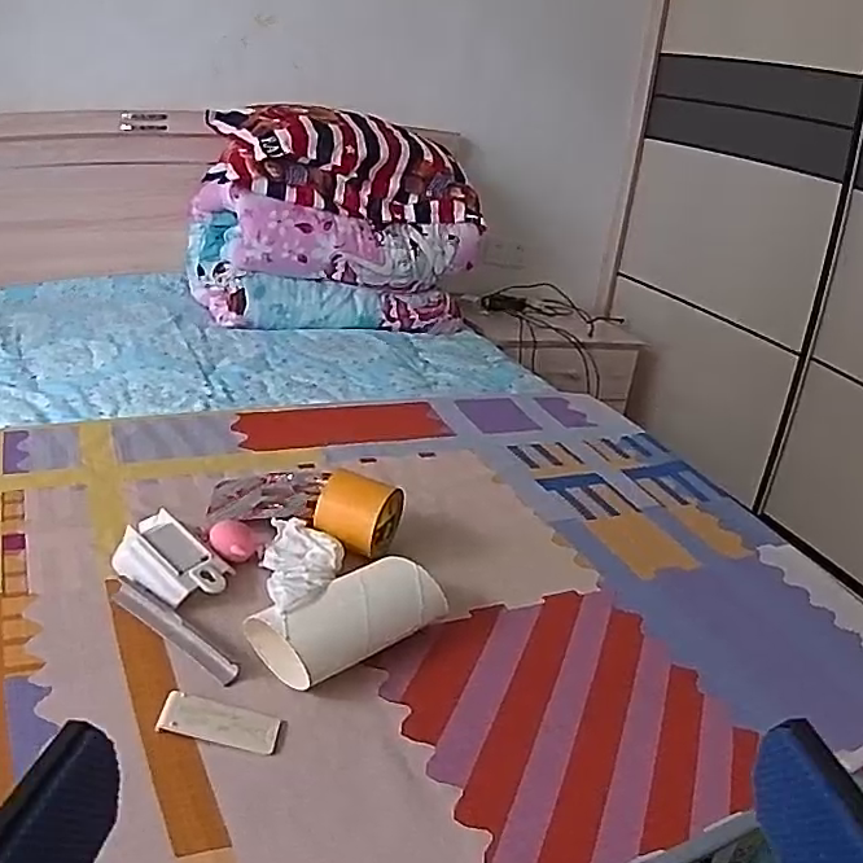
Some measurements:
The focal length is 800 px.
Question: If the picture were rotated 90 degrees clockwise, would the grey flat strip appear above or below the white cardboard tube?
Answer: Above

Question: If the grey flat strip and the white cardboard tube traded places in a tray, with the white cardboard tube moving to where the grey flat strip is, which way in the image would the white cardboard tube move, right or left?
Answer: Left

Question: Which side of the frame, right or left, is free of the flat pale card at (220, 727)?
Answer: Right

